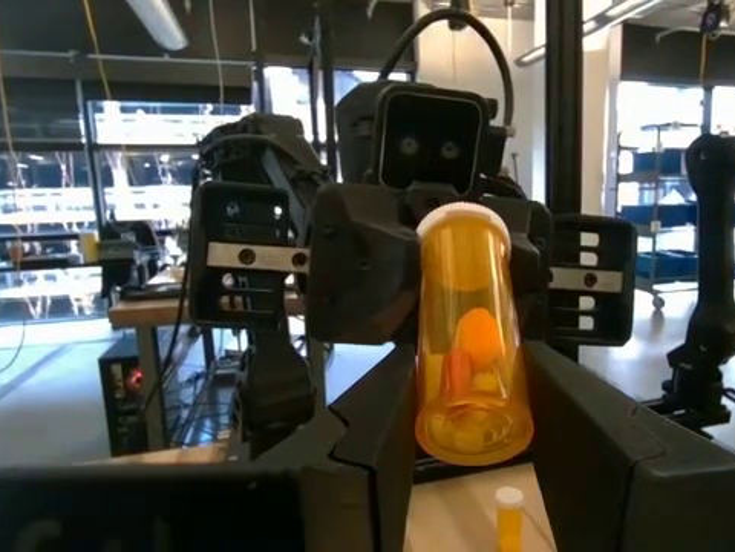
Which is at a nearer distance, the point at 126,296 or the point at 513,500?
the point at 513,500

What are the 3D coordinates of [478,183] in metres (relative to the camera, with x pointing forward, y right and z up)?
(0.230, 0.053, 0.044)

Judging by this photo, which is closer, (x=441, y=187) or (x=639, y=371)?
(x=441, y=187)

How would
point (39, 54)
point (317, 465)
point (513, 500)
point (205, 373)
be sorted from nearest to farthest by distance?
point (317, 465), point (513, 500), point (205, 373), point (39, 54)

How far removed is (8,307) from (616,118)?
524.5cm

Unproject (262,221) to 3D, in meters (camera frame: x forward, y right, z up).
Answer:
(0.213, -0.043, 0.023)

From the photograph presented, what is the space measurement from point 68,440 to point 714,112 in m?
5.838

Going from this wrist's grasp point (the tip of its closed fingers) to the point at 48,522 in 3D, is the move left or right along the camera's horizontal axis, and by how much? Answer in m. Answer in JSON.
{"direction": "left", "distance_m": 0.046}

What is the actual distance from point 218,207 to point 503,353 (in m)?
0.149

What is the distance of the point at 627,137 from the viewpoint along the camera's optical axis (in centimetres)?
437.2

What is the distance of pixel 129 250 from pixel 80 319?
80.9cm

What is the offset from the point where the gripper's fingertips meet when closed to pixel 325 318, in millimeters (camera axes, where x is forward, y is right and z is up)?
(76, -37, 5)

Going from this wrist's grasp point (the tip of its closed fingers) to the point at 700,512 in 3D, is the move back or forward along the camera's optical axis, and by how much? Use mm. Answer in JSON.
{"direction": "back", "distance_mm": 65}

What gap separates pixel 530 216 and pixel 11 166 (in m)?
4.807

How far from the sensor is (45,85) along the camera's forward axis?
405.8 cm

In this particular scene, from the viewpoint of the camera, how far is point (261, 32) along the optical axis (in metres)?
4.352

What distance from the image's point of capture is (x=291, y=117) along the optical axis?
19.36 inches

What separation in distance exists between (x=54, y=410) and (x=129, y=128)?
232.2 centimetres

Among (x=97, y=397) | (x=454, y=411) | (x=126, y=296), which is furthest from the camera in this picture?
(x=97, y=397)

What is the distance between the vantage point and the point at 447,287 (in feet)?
0.358

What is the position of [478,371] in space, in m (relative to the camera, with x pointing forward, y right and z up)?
(0.091, 0.021, -0.018)

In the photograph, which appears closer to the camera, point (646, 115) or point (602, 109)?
point (602, 109)

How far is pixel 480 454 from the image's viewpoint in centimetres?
9.4

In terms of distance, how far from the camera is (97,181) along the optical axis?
163.81 inches

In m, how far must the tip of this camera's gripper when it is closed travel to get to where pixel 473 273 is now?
0.021

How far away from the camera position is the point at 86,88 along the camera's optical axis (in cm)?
412.8

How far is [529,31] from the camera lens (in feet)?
14.030
